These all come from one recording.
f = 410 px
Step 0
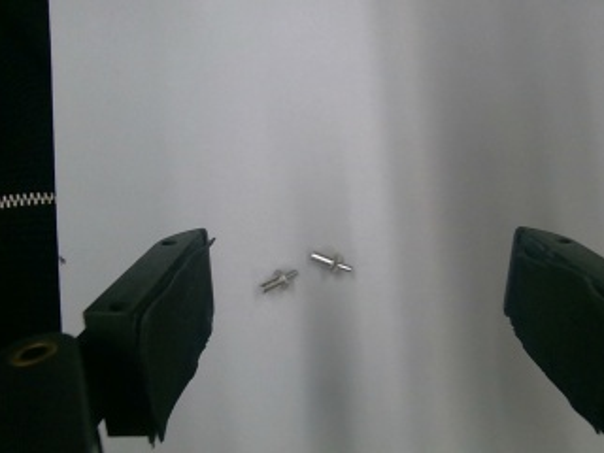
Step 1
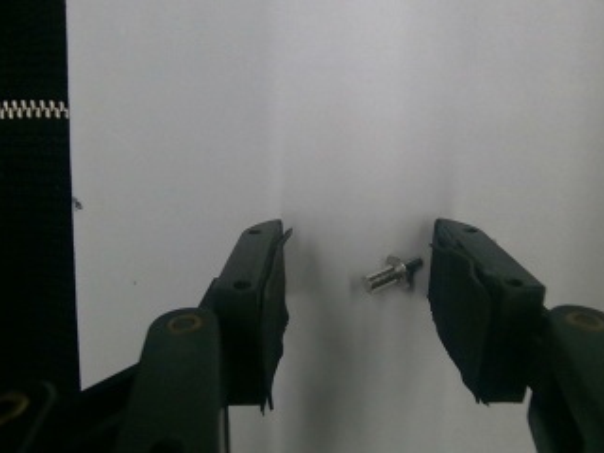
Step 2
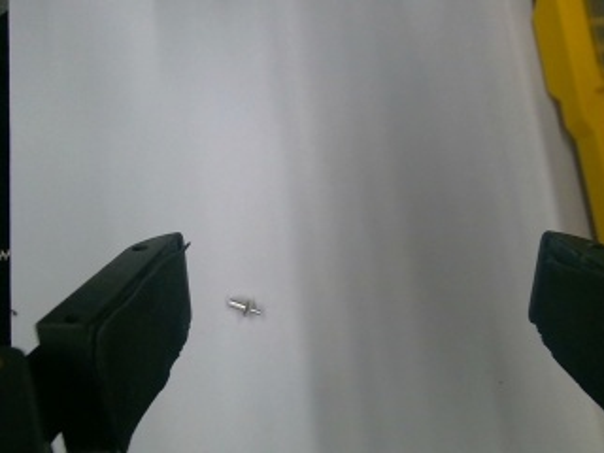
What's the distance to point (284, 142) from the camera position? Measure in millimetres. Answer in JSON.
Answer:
{"value_mm": 223}
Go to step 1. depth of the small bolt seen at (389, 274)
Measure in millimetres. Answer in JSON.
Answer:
{"value_mm": 108}
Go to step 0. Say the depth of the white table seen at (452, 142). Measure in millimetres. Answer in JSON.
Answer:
{"value_mm": 171}
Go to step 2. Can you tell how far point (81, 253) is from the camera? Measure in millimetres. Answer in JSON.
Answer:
{"value_mm": 210}
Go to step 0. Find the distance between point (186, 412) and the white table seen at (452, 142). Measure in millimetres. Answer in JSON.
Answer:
{"value_mm": 158}
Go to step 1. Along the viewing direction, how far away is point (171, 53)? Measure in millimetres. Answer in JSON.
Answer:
{"value_mm": 111}
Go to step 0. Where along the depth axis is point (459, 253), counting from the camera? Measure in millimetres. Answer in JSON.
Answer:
{"value_mm": 169}
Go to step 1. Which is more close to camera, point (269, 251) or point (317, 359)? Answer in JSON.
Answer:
{"value": "point (269, 251)"}
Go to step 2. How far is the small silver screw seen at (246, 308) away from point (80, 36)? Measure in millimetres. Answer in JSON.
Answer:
{"value_mm": 170}
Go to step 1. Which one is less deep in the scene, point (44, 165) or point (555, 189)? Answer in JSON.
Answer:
{"value": "point (555, 189)"}
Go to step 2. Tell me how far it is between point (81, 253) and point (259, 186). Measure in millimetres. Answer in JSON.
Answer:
{"value_mm": 95}
